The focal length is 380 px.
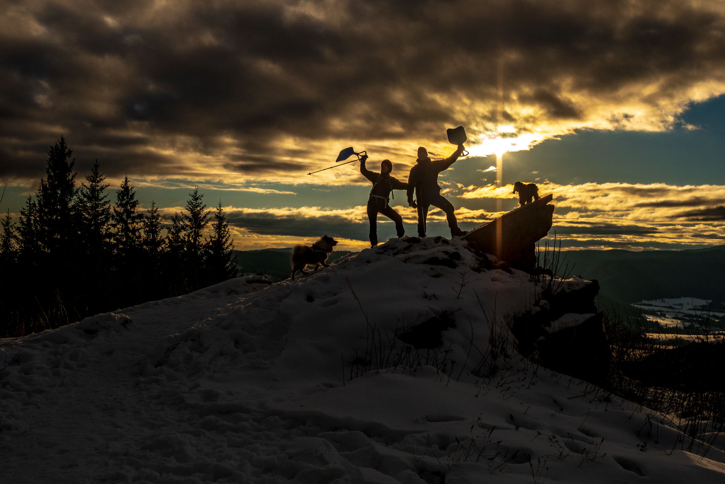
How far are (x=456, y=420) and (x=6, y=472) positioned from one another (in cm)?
395

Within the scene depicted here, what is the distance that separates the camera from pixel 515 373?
564 centimetres

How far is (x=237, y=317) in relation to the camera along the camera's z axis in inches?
270

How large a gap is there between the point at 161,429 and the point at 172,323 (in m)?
4.48

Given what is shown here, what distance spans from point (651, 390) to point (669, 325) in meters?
1.35

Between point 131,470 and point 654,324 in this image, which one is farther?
point 654,324

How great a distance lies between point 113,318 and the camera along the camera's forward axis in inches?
290

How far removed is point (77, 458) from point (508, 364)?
5.35 metres

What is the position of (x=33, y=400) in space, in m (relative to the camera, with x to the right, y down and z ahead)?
(-3.99, 1.92, 4.64)

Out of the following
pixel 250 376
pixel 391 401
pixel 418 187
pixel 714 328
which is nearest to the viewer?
pixel 391 401

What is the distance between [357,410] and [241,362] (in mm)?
2498

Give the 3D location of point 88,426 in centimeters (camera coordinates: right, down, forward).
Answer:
(-288, 194, 402)

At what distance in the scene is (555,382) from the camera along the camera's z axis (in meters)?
5.68

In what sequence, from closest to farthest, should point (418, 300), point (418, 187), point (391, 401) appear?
point (391, 401)
point (418, 300)
point (418, 187)

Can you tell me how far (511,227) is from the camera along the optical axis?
29.6 feet

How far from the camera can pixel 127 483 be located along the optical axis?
2951 mm

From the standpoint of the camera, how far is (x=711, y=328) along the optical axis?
7.90m

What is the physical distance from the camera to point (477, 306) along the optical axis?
22.0ft

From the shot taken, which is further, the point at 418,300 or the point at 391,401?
the point at 418,300

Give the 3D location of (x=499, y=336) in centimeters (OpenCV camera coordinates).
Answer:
(216, 148, 600)

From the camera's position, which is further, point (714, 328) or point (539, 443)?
point (714, 328)

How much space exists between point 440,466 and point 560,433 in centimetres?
168

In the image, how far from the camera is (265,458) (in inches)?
130
